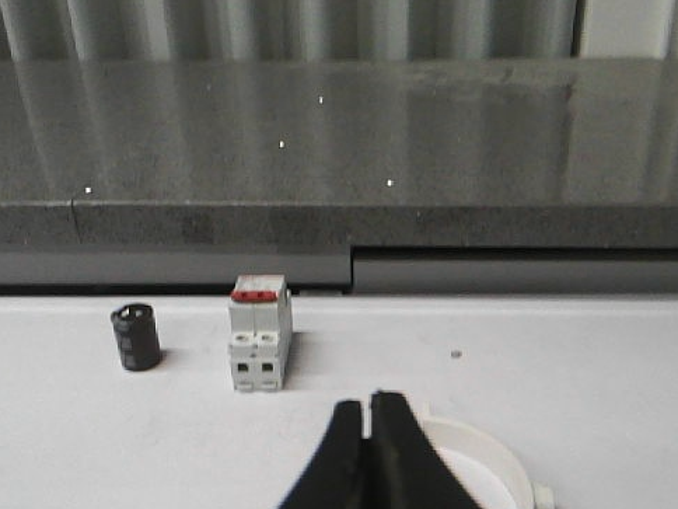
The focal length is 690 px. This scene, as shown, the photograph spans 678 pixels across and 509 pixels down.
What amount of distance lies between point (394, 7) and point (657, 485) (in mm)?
832

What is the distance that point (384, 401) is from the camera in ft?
0.363

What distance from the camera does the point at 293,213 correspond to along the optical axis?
0.562 m

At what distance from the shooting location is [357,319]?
0.585 m

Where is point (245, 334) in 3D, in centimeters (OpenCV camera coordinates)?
(-6.6, 5.7, 49.4)

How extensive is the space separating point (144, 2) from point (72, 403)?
0.780 metres

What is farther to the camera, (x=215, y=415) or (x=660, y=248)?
(x=660, y=248)

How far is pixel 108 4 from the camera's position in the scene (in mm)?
1108

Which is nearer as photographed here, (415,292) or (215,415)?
(215,415)

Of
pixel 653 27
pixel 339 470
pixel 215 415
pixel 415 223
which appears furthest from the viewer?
pixel 653 27

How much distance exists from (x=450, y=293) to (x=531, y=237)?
3.76 inches

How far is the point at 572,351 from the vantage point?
536mm

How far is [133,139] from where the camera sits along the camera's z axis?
0.718 meters

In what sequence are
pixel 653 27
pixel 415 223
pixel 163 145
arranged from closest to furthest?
pixel 415 223, pixel 163 145, pixel 653 27

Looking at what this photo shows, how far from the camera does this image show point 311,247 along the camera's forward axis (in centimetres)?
60.3

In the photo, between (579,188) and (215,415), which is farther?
(579,188)

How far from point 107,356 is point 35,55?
0.779m

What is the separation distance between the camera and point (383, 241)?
57.0 cm

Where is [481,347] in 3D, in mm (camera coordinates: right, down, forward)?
(113, 74, 544)

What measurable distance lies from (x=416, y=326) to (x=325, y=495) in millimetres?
497

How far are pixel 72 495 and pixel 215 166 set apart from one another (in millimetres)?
318

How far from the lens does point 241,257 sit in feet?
1.994

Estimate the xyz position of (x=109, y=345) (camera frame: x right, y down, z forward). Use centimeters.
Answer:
(-18.4, 7.3, 56.3)
